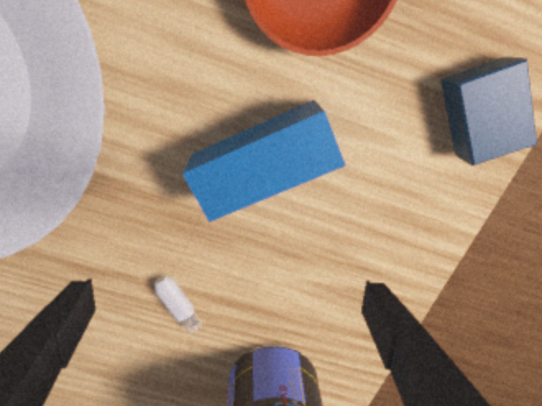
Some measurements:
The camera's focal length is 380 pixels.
For the plug at <178, 303>, what's the left/right correction for the gripper? -> 4.4 centimetres left
Operator check: the block at <490, 110> left or right of TCP? -> right
Tool tip moves 20 centimetres along its heading. Still short of the plug at <178, 303> afterwards? -> no
So is the block at <263, 161> left of the fingers, or right of them? -> right
How far in front of the end effector tip, along its axis, is the block at <263, 161>? -> approx. 10.3 centimetres
